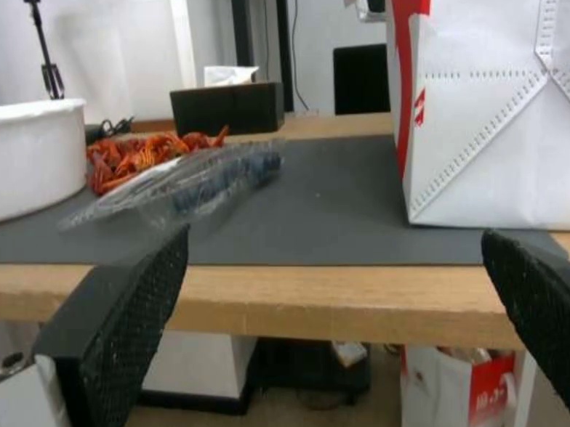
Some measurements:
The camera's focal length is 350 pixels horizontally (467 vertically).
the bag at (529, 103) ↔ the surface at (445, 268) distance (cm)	11.8
